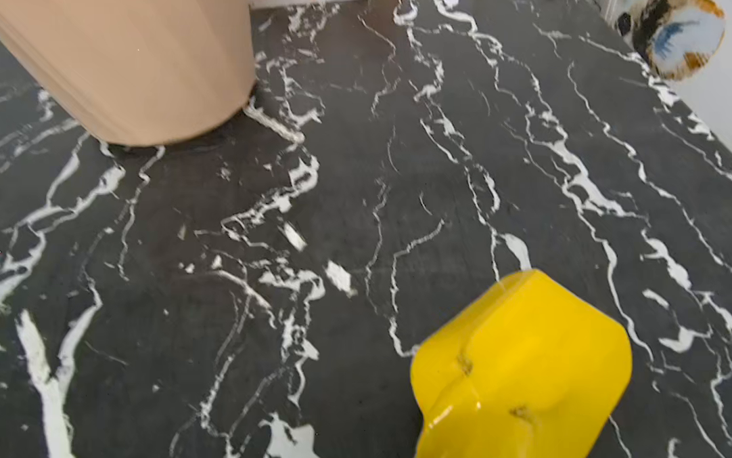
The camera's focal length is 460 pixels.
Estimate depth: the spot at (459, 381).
It's 5.7 inches away.
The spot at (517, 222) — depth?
Its depth is about 8.8 inches.
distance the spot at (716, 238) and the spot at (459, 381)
About 6.4 inches.
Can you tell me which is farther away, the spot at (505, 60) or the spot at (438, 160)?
Farther: the spot at (505, 60)
